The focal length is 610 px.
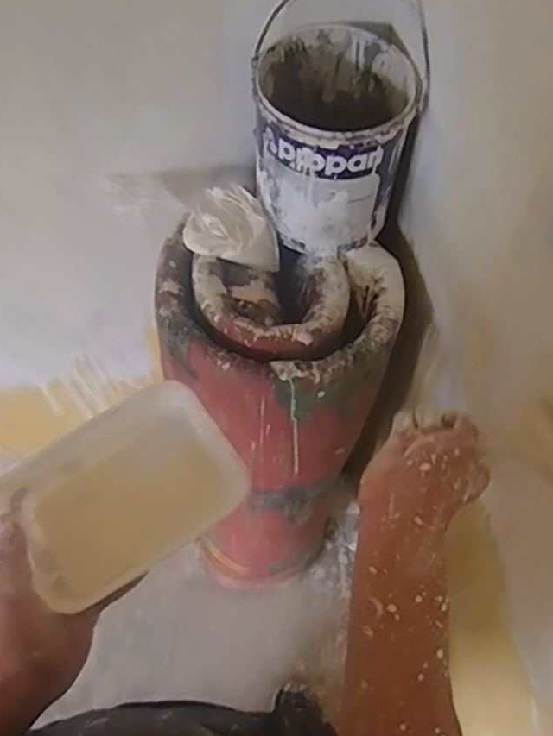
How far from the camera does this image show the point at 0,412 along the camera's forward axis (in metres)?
1.207

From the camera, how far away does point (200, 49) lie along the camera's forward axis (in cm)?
73.9

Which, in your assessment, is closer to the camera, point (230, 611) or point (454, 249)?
point (454, 249)

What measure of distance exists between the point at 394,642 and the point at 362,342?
41.9 cm

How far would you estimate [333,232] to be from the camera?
76.9 centimetres

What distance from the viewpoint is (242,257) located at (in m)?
0.773

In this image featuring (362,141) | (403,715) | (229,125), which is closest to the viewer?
(403,715)

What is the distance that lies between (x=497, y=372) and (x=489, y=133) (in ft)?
0.977

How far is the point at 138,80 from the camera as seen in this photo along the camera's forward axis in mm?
757

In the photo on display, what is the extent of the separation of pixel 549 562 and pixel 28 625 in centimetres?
55.9

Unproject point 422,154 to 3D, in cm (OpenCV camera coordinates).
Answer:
(18.3, -26.6, 78.5)

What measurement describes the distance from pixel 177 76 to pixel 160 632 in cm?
106.6

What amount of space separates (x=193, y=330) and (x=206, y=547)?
0.622 m

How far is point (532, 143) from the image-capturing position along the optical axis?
76.8cm

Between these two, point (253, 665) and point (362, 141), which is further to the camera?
point (253, 665)

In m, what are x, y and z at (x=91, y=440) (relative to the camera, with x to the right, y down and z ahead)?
(-0.145, 0.058, 0.482)

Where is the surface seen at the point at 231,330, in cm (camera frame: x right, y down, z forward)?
(-5.2, -4.2, 71.8)

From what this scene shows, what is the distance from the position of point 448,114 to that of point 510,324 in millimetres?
272

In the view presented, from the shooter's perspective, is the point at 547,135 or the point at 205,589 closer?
the point at 547,135

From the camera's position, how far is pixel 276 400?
724 mm

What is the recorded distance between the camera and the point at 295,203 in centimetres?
73.3

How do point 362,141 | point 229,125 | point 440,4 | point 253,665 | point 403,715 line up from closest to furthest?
point 403,715 → point 362,141 → point 440,4 → point 229,125 → point 253,665

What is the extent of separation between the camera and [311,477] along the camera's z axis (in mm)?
860
